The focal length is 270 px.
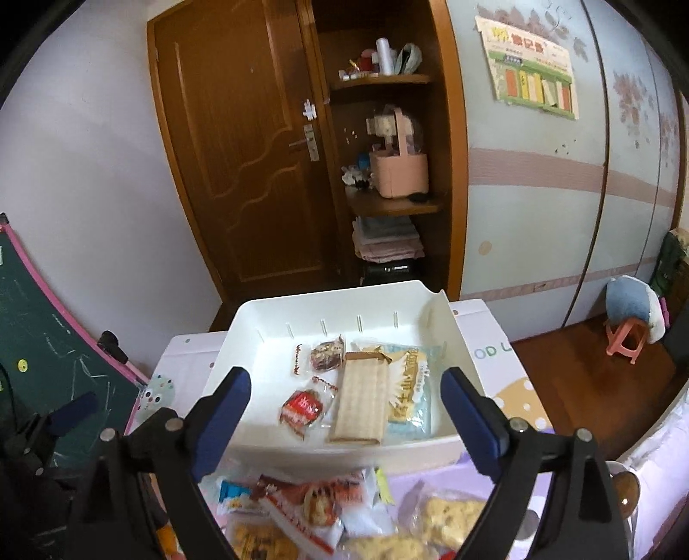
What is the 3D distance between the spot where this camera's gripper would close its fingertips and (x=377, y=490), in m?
0.178

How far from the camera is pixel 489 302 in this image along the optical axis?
96.0cm

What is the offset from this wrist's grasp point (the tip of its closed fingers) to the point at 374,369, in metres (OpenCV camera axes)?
(0.036, 0.055, 0.195)

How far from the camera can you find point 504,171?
2.112ft

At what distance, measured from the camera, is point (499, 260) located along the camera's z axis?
0.843 m

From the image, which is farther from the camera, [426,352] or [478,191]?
[478,191]

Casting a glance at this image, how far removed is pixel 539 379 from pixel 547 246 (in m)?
0.615

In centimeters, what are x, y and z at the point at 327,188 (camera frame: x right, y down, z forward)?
(-9.2, -56.5, 128.5)

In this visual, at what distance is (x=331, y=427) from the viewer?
29.9cm

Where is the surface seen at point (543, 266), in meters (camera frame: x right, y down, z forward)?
(0.819, -0.125, 0.861)

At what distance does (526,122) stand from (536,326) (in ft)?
3.182

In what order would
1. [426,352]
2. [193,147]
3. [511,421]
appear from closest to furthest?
[511,421]
[426,352]
[193,147]

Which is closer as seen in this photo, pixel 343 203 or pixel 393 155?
pixel 393 155

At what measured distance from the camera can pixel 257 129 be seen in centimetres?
107.2

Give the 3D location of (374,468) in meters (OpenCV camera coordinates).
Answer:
(0.032, 0.190, 0.248)

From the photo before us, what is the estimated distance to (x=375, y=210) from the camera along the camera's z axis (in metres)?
0.808

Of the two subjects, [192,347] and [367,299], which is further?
[192,347]

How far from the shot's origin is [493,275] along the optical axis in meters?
0.878

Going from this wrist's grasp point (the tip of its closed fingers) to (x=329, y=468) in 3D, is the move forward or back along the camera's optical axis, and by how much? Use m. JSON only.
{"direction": "forward", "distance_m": 0.120}

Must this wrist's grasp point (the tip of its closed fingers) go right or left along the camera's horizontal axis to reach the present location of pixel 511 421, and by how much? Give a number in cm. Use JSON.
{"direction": "right", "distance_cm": 5.4}

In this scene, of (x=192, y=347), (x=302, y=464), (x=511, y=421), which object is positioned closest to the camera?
(x=511, y=421)

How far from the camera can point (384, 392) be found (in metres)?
0.300

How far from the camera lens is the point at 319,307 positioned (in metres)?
0.415

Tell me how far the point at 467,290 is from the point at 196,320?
4.553ft

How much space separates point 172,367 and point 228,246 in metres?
1.170

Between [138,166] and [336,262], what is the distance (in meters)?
1.243

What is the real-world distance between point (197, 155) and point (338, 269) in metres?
1.076
